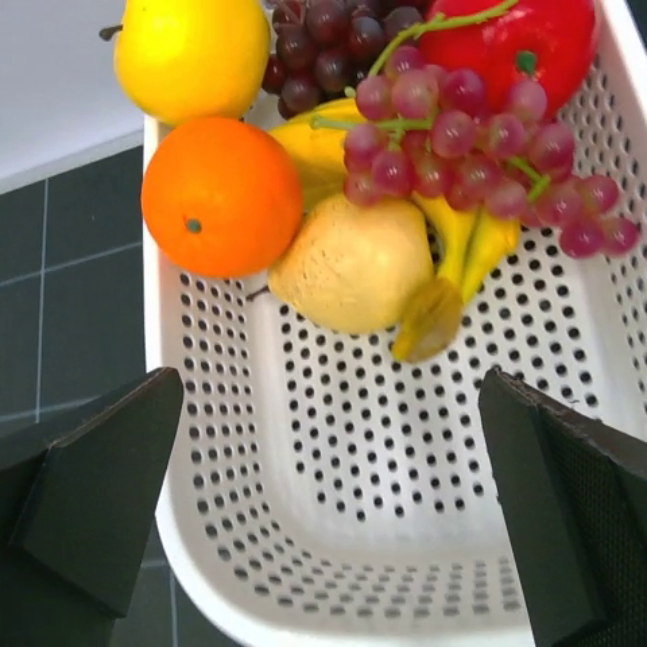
To be in line with the white basket near <349, 566>, the fingertips should slide 0.009 m right.
The straight-line distance between the gripper tips and the red fruit near <538, 33> is 0.167 m.
From the hand's current position, the banana near <444, 297> is to the right.
With respect to the fingers, the pear near <356, 262> is located on the right.
Projected onto the approach axis, the distance from the fingertips to the pear near <356, 262> comes to 0.100 m.
The yellow fruit near <190, 51> is at a depth of 0.239 m.
The lateral offset of the yellow fruit near <190, 51> from the gripper fingertips is 0.065 m left.
